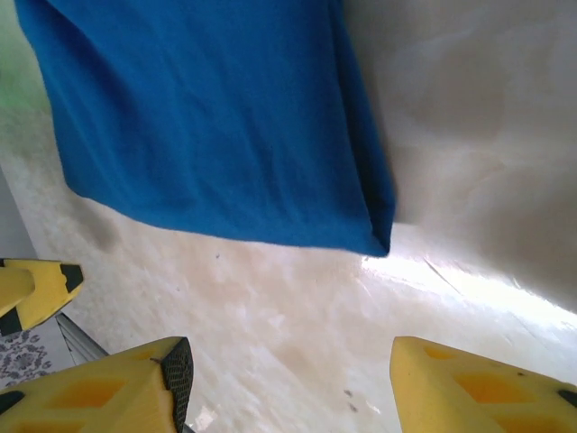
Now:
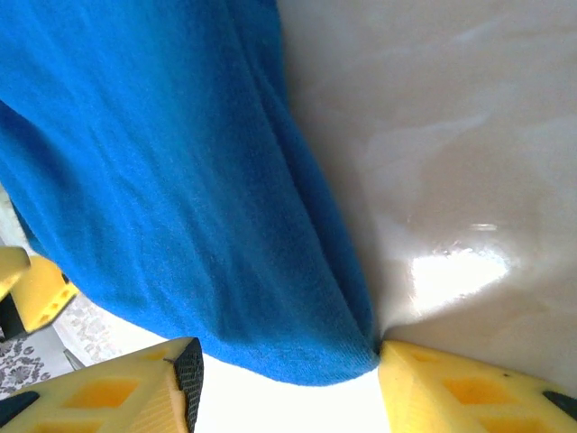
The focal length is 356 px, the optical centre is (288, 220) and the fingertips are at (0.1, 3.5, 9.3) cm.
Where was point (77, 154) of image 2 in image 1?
[143, 83]
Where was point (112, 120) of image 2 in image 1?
[191, 42]
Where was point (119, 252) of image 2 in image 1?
[169, 165]
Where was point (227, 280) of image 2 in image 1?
[272, 163]
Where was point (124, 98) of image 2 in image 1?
[210, 23]
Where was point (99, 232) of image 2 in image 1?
[153, 149]
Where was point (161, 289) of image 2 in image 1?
[210, 184]
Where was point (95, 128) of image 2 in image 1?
[171, 52]
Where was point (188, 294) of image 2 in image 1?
[235, 183]
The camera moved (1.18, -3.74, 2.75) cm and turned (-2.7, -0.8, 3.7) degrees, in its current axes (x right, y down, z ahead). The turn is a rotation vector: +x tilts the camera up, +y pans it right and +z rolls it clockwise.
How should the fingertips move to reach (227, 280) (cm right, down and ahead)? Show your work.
Same point in image 1: (272, 163)
Lens distortion: small
With the camera's turn undone = (272, 163) rotated by (2.7, 0.8, -3.7) degrees = (273, 147)
Shift in y = 147 - 280 = -133 px
Pixels from centre = 147 - 220 = -73 px
Depth = (focal length × move down - pixels from centre × move ahead) / shift = (356 × (-3.74) - (-73) × 2.75) / (-133) = (-1331.44 - (-200.75)) / (-133) = -1130.69 / (-133) = 8.5 cm
Right of the camera = (x - centre x) × depth / focal length = (227 - 288) × 8.5 / 356 = -1.5 cm
Down from the camera = (y - centre y) × depth / focal length = (280 - 220) × 8.5 / 356 = 1.4 cm
Offset = (right, down, depth) - fingertips = (-1.5, 1.4, 8.5) - (0.1, 3.5, 9.3) = (-1.6, -2.1, -0.8) cm
Between the fingers? no
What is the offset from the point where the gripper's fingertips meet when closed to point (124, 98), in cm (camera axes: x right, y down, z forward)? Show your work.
Same point in image 1: (210, 23)
Lens distortion: small
With the camera's turn undone = (210, 23) rotated by (2.7, 0.8, -3.7) degrees = (200, 7)
Shift in y = 7 - 98 = -91 px
Pixels from centre = 7 - 220 = -213 px
Depth = (focal length × move down - pixels from centre × move ahead) / shift = (356 × (-3.74) - (-213) × 2.75) / (-91) = (-1331.44 - (-585.75)) / (-91) = -745.69 / (-91) = 8.2 cm
Right of the camera = (x - centre x) × depth / focal length = (124 - 288) × 8.2 / 356 = -3.8 cm
Down from the camera = (y - centre y) × depth / focal length = (98 - 220) × 8.2 / 356 = -2.8 cm
Offset = (right, down, depth) - fingertips = (-3.8, -2.8, 8.2) - (0.1, 3.5, 9.3) = (-3.9, -6.3, -1.1) cm
Between the fingers? no
